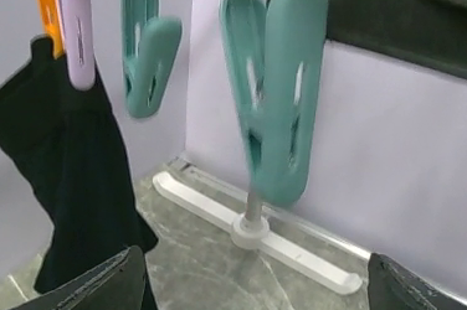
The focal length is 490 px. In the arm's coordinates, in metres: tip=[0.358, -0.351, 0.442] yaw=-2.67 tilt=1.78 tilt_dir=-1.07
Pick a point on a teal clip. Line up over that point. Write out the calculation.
Teal clip: pixel (278, 91)
Spot straight below the gripper: (254, 262)
Gap right in the picture ≈ 0.000 m
Gap up in the picture ≈ 0.008 m
Picture right, in the arm's axes = (cos(yaw), sin(yaw)) = (cos(-2.67), sin(-2.67)) = (-0.891, -0.454)
Picture up, in the arm's axes = (-sin(yaw), cos(yaw)) = (0.454, -0.891)
Move = gap right × picture right + gap up × picture up = 0.000 × (-0.891, -0.454) + 0.008 × (0.454, -0.891) = (0.004, -0.007) m
Target = tip + move = (0.358, -0.351) + (0.004, -0.007) = (0.362, -0.358) m
Distance to move = √(0.004² + (-0.007)²) = 0.008 m
Lined up already (within 0.02 m)? 0.008 < 0.02, so yes
